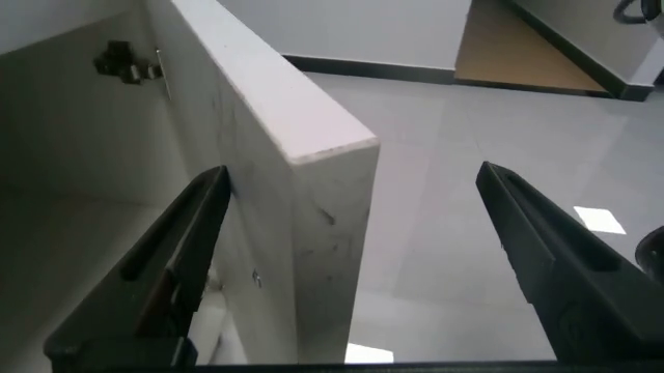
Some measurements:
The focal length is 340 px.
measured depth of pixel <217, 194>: 10.2 cm
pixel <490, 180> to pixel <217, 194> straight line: 8.5 cm
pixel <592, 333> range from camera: 6.8 cm
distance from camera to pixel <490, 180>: 10.7 cm
